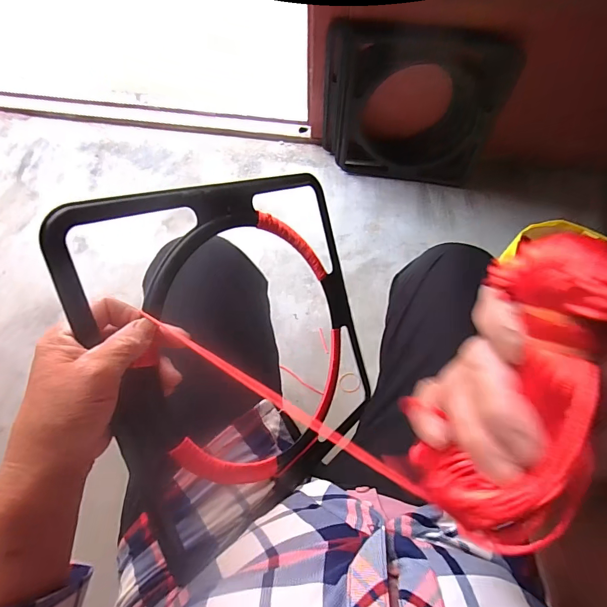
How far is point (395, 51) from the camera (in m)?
0.799
